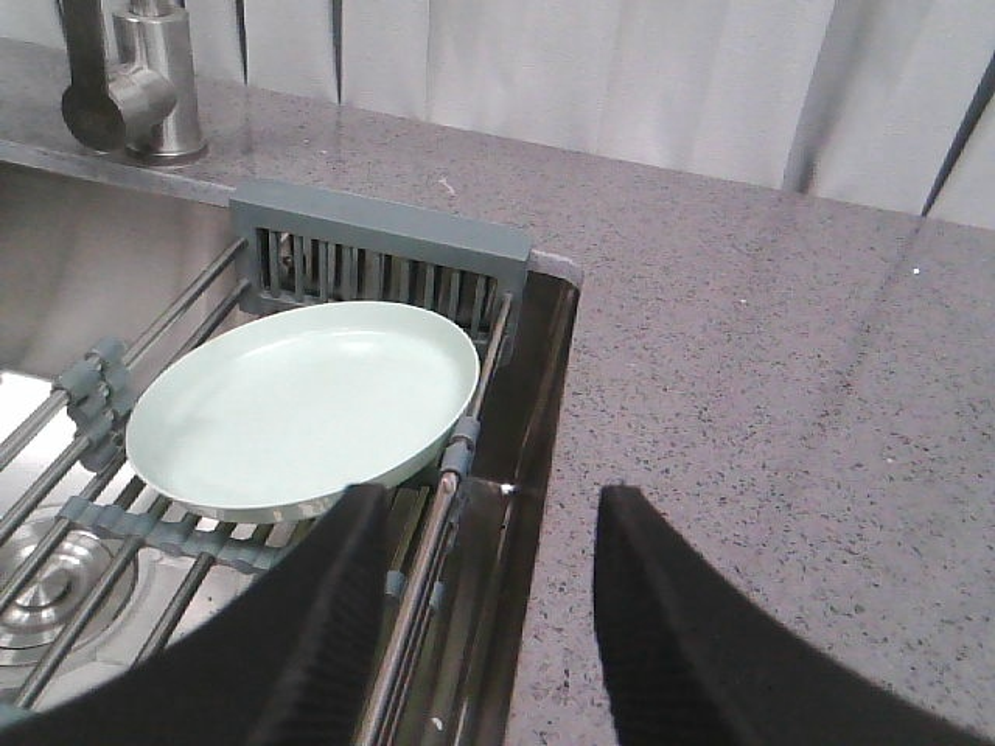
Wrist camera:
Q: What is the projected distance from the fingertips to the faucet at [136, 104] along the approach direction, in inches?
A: approx. 15.2 inches
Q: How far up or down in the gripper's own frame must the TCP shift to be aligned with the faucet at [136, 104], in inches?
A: up: 1.5 inches
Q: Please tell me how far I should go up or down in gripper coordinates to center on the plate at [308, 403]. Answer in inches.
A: down: 4.5 inches
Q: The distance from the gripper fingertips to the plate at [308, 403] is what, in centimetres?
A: approx. 32.8 centimetres
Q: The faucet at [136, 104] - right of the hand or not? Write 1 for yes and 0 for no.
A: 0
